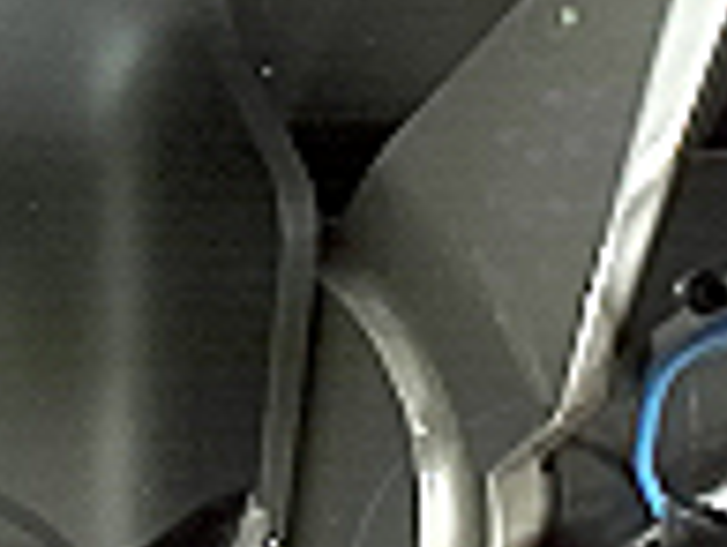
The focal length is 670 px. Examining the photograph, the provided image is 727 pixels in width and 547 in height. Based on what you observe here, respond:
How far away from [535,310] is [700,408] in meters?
0.09

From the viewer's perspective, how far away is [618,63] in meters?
0.13

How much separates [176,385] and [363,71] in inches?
5.24

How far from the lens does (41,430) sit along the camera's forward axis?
174 mm

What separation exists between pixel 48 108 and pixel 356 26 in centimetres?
12.0

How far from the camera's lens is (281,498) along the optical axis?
0.604ft

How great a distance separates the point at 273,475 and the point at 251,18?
142 mm

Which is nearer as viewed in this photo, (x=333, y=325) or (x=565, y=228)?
(x=565, y=228)

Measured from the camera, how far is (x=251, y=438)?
0.578 ft

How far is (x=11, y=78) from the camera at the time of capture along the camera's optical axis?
6.05 inches

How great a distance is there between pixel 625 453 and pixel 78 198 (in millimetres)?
153

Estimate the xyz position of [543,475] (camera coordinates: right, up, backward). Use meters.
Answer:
(0.040, -0.045, -0.153)

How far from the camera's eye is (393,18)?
0.822ft

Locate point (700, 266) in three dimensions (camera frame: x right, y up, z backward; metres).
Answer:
(0.061, 0.001, -0.125)

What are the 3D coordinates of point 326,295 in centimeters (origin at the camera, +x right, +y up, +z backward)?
(-1.0, -0.6, -16.9)

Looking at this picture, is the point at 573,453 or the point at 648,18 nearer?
the point at 648,18

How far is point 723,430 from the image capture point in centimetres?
20.7

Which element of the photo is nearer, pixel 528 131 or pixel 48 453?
pixel 528 131

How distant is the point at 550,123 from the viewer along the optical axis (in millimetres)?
135

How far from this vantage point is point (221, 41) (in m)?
0.17
